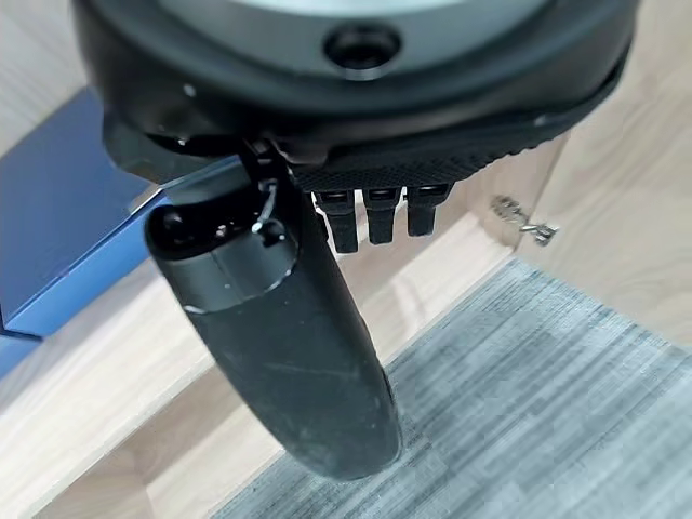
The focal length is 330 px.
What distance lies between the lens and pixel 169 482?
578 millimetres

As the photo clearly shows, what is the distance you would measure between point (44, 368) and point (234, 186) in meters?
0.393

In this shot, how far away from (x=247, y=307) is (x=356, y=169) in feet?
0.116

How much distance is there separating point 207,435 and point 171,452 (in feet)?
0.241

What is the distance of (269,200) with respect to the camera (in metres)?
0.062

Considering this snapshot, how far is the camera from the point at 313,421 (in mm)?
81

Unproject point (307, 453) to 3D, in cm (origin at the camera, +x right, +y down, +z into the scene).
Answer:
(-1.0, 4.7, 8.5)

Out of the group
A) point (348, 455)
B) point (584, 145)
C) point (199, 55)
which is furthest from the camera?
point (584, 145)

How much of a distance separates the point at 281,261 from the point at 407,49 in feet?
0.132

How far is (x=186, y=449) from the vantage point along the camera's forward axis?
1.933 feet

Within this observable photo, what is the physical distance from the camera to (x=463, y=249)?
1.801 ft

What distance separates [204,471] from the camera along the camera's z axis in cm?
57.4

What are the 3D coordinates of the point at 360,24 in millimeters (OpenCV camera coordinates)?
(2, -33, 44)

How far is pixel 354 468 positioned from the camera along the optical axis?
0.089m

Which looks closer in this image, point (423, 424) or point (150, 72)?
point (150, 72)

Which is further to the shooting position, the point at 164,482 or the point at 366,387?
the point at 164,482

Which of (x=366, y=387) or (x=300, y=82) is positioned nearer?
(x=300, y=82)

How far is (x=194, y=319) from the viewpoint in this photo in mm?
61

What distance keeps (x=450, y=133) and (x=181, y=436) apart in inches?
27.91

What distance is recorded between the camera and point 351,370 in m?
0.073

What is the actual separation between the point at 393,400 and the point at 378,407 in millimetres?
11

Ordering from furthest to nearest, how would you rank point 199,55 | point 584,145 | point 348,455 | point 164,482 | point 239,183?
point 164,482 > point 584,145 > point 348,455 > point 239,183 > point 199,55

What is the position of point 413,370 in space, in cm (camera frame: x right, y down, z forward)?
(13.4, 19.5, 63.7)
